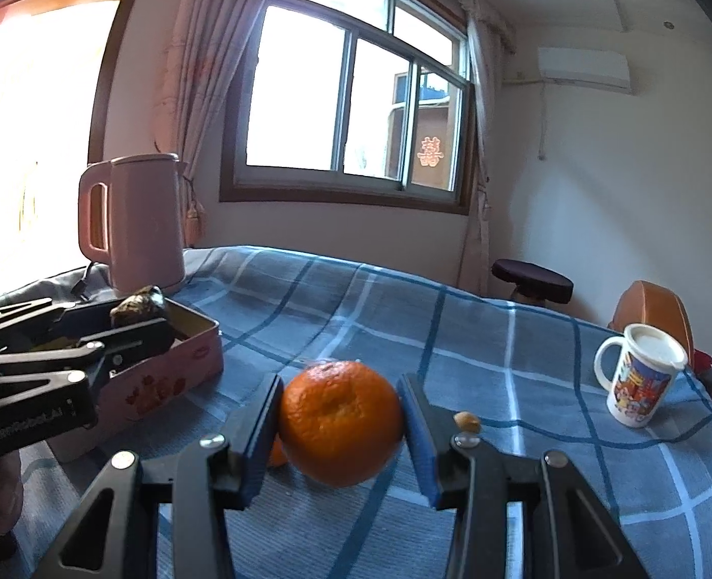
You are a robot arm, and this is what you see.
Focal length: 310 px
Q1. Is the orange @ <340, 422> less than 50 millimetres away from where the picture was taken?
A1. Nope.

Q2. I need to know: is the surface at <346, 347> over 200 millimetres from the camera?
A2. Yep.

Q3. For the log: distance between the surface at <298, 516> and the orange @ <340, 422>? Give it in mm. Just the number.
A3. 117

